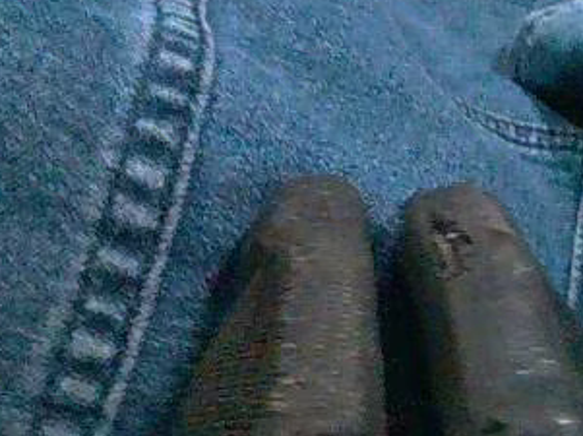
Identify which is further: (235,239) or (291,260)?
(235,239)

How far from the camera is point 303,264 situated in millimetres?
79

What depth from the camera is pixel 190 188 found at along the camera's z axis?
10.1 cm

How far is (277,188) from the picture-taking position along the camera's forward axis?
0.104m

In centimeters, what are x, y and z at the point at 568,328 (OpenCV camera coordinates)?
(2.3, 0.9, 6.7)

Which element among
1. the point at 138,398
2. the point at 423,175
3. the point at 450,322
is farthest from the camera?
the point at 423,175

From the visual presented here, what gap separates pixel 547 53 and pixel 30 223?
17.4cm

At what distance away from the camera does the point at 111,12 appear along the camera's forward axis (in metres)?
0.110

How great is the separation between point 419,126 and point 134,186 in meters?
0.052

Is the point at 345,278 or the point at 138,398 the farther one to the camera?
the point at 138,398

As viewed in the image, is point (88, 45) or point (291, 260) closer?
point (291, 260)

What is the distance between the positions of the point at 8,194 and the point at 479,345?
63 mm

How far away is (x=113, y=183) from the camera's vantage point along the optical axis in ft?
0.324

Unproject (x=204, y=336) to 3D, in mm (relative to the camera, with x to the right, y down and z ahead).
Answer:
(-11, 15, 100)

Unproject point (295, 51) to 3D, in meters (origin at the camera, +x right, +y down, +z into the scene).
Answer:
(0.001, -0.027, 0.129)

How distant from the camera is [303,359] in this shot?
0.208 feet

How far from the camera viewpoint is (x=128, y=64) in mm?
104

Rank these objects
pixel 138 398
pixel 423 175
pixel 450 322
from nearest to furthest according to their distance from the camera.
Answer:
pixel 450 322
pixel 138 398
pixel 423 175

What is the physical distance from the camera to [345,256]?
0.266ft

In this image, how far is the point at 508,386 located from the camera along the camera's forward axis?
0.200 ft

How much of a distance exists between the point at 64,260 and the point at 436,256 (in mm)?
45

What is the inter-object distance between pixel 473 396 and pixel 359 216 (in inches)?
1.42

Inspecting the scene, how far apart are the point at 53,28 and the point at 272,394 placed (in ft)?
0.212
